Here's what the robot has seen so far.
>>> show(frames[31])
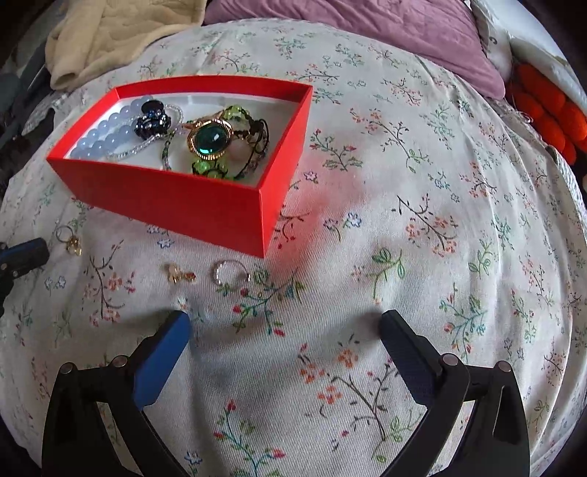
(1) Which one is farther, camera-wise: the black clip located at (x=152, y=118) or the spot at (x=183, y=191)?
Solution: The black clip located at (x=152, y=118).
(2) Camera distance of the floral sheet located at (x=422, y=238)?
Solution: Approx. 139 millimetres.
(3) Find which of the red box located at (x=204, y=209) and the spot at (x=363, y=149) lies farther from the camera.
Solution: The spot at (x=363, y=149).
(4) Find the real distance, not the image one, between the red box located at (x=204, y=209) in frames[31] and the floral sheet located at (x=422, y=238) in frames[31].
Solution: Approx. 140 millimetres.
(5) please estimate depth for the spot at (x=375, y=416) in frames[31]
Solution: Approx. 92 millimetres.
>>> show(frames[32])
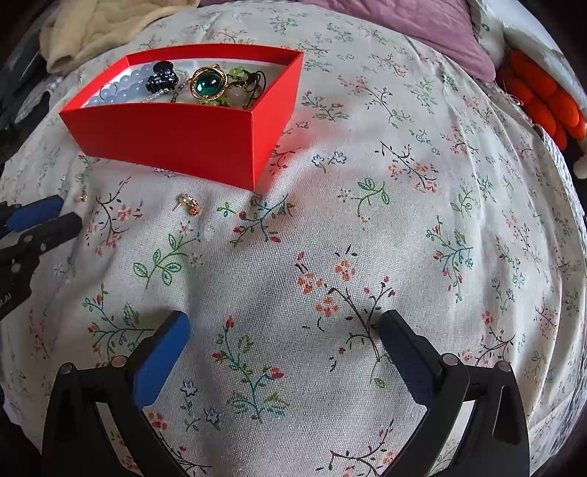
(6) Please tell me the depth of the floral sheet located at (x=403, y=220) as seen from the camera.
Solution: Approx. 138 millimetres.
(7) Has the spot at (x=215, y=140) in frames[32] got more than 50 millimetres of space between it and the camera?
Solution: Yes.
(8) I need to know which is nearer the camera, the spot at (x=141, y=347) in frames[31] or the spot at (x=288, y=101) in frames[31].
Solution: The spot at (x=141, y=347) in frames[31].
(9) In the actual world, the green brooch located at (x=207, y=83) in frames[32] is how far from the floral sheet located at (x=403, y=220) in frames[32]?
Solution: Approx. 159 millimetres.
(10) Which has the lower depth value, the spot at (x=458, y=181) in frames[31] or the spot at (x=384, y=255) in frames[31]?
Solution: The spot at (x=384, y=255) in frames[31].
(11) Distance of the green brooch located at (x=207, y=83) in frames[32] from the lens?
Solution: Approx. 111 millimetres.
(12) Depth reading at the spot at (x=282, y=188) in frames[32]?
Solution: Approx. 141 millimetres.
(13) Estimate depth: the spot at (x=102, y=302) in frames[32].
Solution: Approx. 105 millimetres.
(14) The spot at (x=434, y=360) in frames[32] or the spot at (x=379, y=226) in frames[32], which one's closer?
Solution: The spot at (x=434, y=360) in frames[32].
